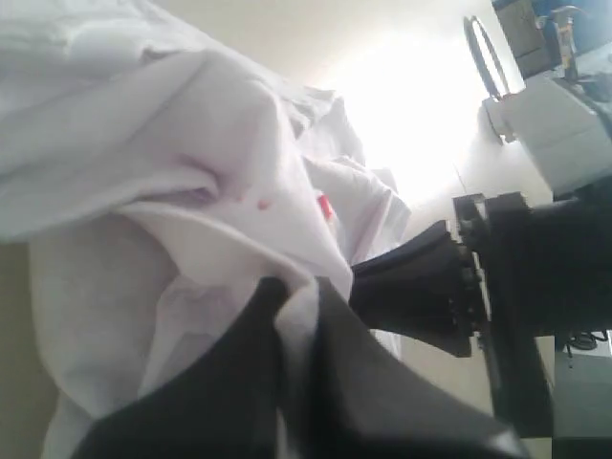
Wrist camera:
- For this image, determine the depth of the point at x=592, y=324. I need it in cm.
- In this image, the depth of the point at x=592, y=324 is roughly 19.0 centimetres.
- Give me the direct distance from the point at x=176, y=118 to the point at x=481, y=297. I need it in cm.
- The 3D distance between the point at x=176, y=118 and the point at x=481, y=297 comes to 15.0 centimetres.
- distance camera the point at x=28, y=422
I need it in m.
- The distance between the lens and the point at x=28, y=422 is 0.158 metres.
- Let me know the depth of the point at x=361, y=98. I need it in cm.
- Seen from the camera, the point at x=361, y=98 lies at a depth of 47.2 centimetres.
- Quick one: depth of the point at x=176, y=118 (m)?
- The range from the camera to the point at x=176, y=118 is 0.175 metres.
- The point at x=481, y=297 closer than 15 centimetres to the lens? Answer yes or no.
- no
